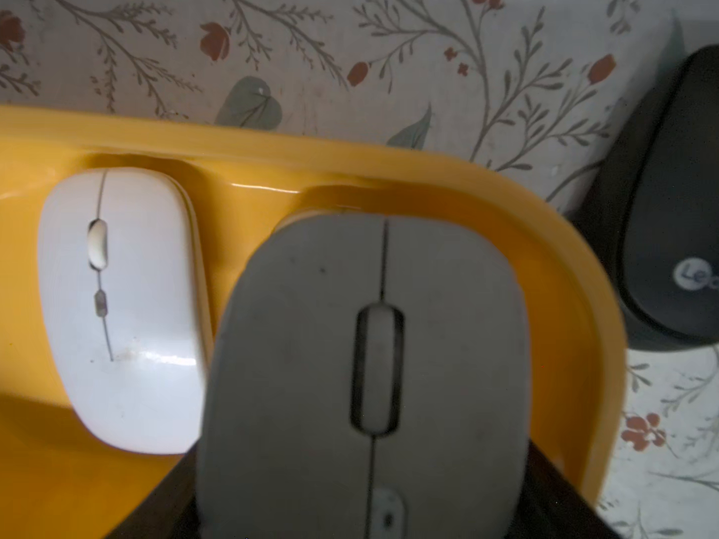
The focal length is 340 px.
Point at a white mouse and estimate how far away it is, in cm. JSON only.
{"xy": [119, 255], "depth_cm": 11.7}
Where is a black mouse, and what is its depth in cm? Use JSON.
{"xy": [695, 211], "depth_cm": 10.8}
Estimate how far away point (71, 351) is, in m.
0.122
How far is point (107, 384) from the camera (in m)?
0.123
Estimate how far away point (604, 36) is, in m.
0.118
